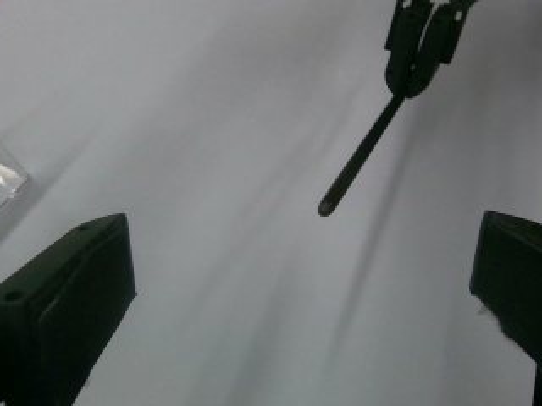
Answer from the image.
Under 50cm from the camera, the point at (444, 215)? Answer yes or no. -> yes
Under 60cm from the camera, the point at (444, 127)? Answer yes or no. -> yes
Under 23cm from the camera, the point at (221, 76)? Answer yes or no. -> no
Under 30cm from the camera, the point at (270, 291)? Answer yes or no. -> yes
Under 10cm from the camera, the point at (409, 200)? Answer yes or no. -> no
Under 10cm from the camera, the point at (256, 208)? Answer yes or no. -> no
